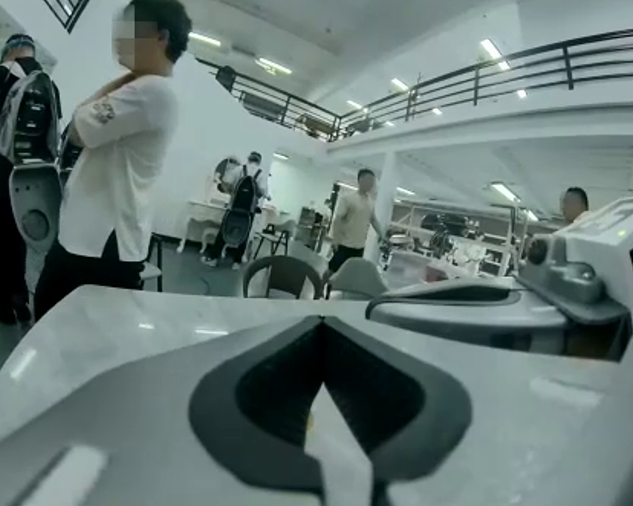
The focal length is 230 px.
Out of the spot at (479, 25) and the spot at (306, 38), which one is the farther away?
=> The spot at (306, 38) is deeper.
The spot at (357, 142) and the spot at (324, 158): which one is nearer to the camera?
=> Closer: the spot at (357, 142)
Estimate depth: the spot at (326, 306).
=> Maybe 0.89 m.
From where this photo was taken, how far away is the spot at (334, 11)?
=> Depth: 3.30 m.
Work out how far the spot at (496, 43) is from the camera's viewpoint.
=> I'd estimate 2.85 m.
